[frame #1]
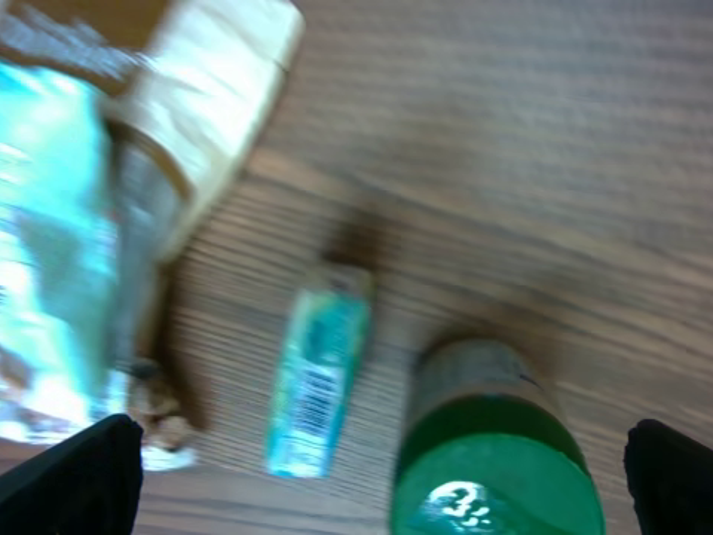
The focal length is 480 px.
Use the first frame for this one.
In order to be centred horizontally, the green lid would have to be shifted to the left.
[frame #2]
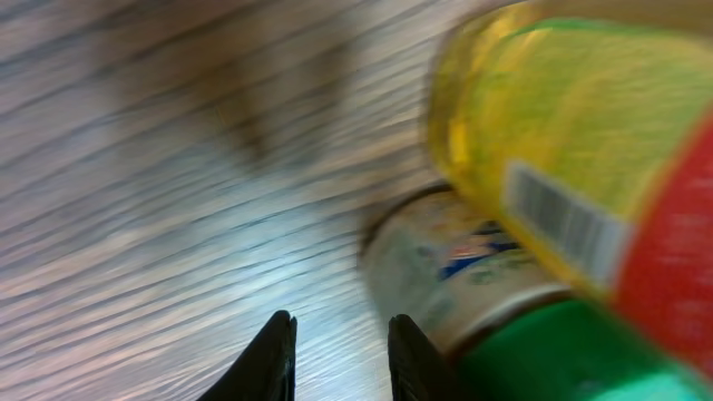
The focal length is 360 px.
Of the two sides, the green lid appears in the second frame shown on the right.
